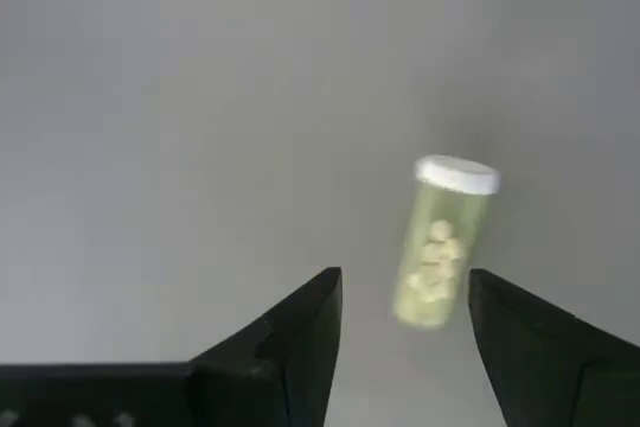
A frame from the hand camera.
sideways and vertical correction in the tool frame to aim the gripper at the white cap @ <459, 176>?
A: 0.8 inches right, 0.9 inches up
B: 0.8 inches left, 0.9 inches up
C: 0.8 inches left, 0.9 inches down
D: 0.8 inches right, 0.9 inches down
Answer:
A
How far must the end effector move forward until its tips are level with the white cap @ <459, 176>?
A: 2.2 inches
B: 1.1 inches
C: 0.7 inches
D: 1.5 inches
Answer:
D
